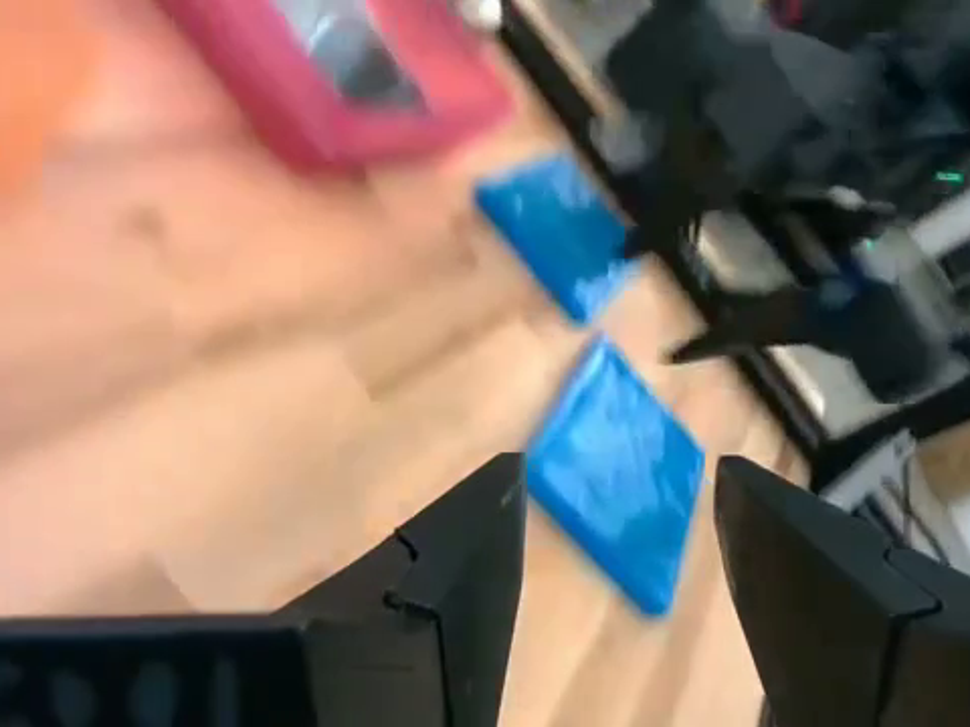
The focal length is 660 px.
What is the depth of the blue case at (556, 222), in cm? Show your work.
True size ≈ 15.0 cm
Opposite edges: (513, 168), (615, 294)
Size in the image = √((615 - 513)² + (294 - 168)²) = 162 px
Depth = focal length × true size / size in the image = 660 × 15.0 / 162 = 61.1 cm
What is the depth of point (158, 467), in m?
0.276
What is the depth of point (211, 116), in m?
0.387
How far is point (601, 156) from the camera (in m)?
0.758
